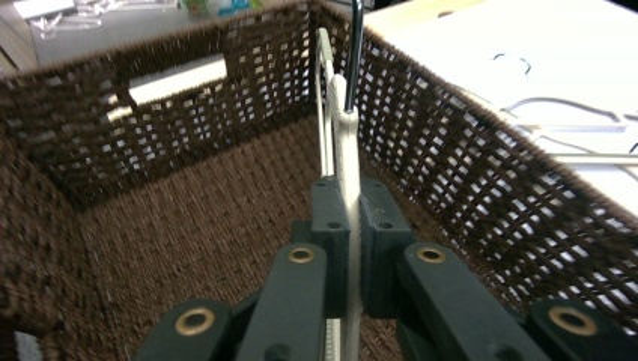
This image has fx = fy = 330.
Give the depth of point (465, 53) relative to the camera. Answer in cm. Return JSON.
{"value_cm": 46.4}
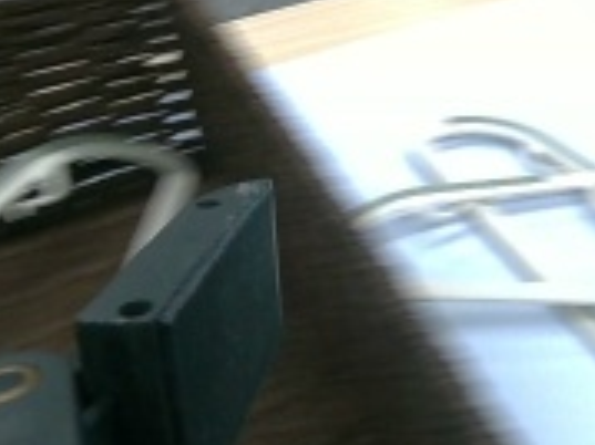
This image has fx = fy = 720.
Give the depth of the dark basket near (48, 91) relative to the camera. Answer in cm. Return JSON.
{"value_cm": 34.9}
